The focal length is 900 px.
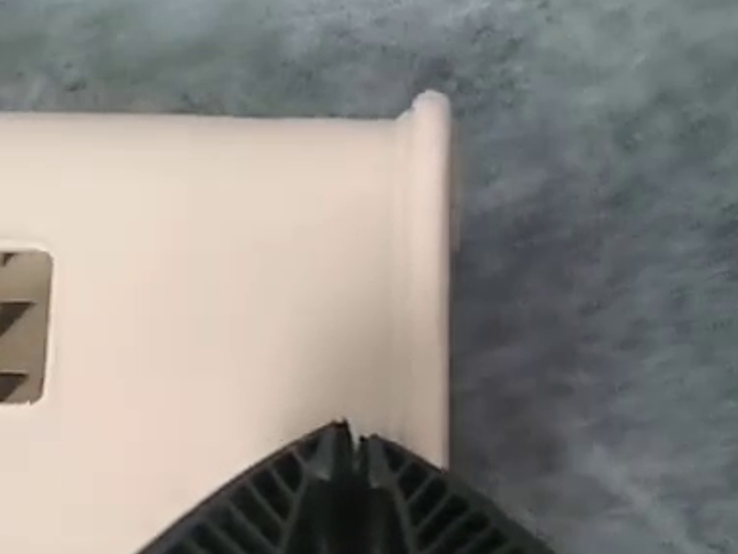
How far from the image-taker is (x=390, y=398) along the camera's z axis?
14.0 centimetres

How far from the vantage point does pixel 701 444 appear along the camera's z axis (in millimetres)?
164

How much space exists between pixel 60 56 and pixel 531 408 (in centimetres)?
12.1

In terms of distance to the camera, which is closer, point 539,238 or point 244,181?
point 244,181

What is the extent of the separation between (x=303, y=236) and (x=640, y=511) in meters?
0.082

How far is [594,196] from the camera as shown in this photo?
16.9 centimetres

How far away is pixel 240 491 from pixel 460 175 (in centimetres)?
8.4

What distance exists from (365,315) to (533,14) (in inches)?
2.81

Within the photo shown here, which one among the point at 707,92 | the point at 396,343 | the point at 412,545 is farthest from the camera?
the point at 707,92

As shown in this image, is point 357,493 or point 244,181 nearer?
point 357,493

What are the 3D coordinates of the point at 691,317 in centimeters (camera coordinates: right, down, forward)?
(6.0, 0.8, 16.5)

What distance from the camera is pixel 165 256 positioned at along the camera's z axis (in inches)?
5.68

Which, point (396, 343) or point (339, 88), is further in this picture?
point (339, 88)

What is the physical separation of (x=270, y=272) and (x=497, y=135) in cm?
5.7

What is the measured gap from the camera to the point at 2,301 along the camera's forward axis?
14.3cm

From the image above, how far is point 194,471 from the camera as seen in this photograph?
14.0 cm

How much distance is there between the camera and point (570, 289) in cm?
16.9

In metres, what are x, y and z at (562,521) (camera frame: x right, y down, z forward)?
(0.037, 0.046, 0.168)

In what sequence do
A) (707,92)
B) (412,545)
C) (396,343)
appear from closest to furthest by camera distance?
(412,545) → (396,343) → (707,92)

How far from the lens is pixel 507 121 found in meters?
0.173

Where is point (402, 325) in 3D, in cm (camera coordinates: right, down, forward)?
(0.5, 0.8, 14.1)

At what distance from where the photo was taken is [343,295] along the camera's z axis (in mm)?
143
